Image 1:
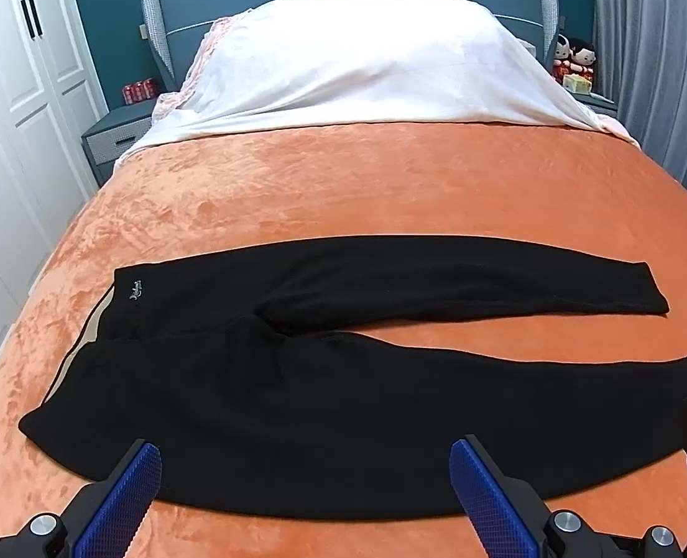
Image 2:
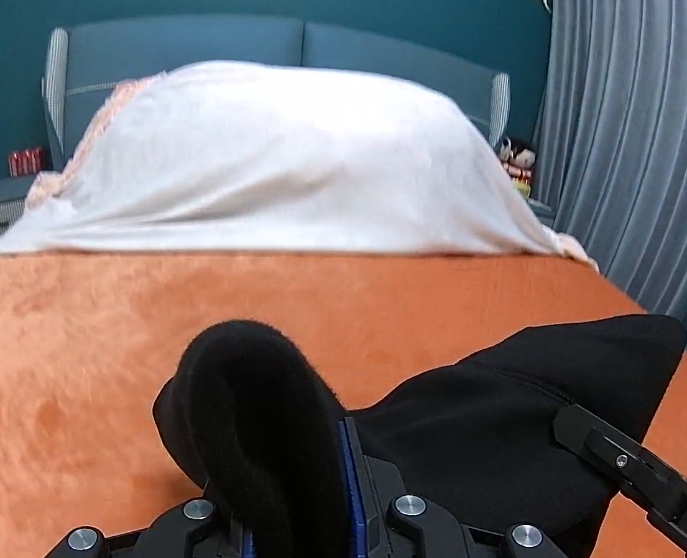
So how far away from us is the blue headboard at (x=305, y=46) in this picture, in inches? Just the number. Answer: 51.5
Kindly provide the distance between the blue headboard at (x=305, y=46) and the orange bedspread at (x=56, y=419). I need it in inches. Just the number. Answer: 57.9
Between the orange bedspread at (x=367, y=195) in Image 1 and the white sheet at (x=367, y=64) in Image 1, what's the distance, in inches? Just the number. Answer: 21.2
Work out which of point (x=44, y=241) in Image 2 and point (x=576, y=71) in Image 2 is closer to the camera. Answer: point (x=44, y=241) in Image 2
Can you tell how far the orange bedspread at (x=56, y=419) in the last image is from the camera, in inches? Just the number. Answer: 12.3
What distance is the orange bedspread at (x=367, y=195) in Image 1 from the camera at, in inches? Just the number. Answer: 27.7
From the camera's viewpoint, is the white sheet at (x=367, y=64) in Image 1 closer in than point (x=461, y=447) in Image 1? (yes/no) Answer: No.
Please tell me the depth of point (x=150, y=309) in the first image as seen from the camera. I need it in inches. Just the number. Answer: 19.1
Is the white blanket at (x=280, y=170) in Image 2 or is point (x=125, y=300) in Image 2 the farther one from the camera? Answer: white blanket at (x=280, y=170) in Image 2
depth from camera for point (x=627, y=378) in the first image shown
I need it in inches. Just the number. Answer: 14.4
